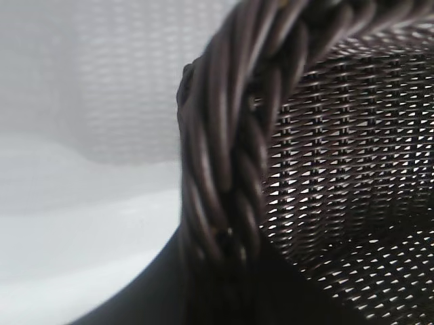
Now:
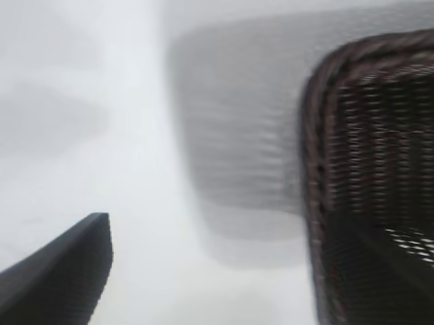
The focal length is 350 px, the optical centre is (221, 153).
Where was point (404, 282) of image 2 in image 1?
on the gripper
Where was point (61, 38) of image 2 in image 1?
out of view
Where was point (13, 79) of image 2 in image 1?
out of view
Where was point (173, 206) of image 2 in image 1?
out of view
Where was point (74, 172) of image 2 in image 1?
out of view
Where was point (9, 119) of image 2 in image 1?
out of view
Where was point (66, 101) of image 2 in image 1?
out of view
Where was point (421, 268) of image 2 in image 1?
on the gripper
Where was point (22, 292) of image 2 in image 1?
on the gripper
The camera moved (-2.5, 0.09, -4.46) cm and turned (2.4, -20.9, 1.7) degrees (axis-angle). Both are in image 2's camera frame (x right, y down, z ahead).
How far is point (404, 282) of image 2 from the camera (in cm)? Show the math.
Match in image 1: it moves with the camera, so can't triangulate
Depth: about 8.0 cm
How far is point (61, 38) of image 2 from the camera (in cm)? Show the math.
Match in image 1: out of view, so can't triangulate
Depth: about 27.0 cm
